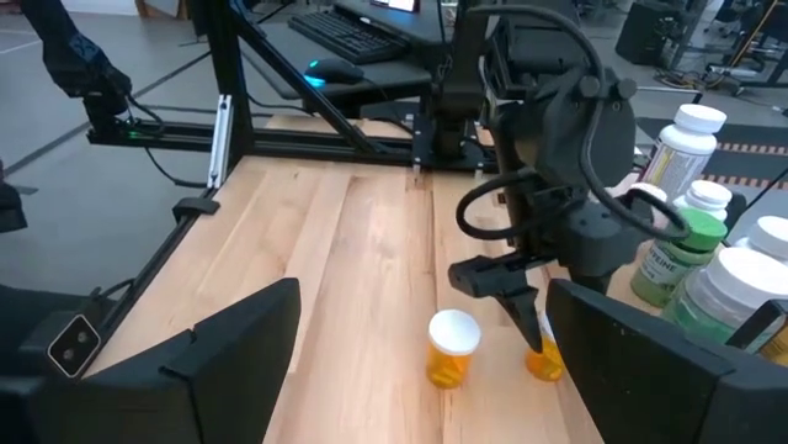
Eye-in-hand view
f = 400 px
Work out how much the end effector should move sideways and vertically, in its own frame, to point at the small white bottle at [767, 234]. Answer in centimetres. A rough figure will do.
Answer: 34 cm right, 8 cm down.
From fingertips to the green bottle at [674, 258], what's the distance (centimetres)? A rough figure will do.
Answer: 38 cm.
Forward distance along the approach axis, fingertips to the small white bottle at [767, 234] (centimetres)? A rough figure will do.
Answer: 25 cm.
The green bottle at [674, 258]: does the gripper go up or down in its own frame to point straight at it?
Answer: Down.
